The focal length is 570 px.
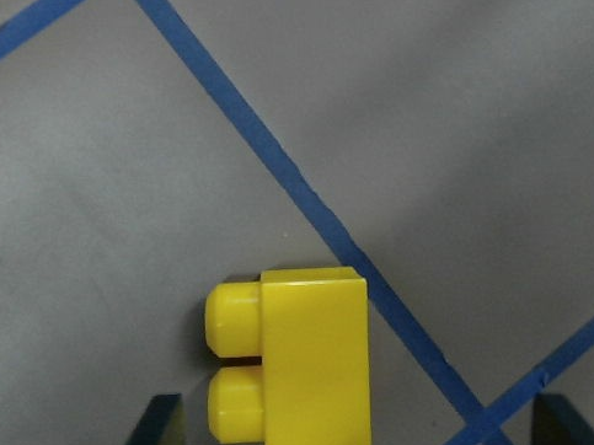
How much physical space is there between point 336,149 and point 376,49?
0.145 feet

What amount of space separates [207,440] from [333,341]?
0.239 ft

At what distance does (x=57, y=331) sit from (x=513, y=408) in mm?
189

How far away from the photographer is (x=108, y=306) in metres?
0.23

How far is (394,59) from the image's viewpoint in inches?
9.05

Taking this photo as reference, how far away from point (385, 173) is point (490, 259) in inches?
2.28

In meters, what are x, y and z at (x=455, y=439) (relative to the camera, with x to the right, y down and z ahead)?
(0.067, 0.091, 0.241)

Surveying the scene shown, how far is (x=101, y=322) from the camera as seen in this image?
22.5 centimetres

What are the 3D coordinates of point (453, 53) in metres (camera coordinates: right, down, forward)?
(0.065, -0.070, 0.232)

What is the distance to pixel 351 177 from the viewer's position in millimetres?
231

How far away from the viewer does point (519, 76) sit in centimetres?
23.5

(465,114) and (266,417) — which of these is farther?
(465,114)

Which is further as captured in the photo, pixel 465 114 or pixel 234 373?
pixel 465 114

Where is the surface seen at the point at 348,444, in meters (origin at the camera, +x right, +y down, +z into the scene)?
(0.018, 0.078, 0.204)

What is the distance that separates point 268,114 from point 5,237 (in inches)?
4.34

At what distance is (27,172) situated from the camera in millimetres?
220

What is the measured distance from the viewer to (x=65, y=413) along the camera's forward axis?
226mm

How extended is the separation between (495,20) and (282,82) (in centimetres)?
9.4

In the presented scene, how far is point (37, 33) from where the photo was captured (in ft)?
0.71

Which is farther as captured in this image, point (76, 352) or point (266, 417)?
point (76, 352)

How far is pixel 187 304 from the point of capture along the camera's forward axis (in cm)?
22.8
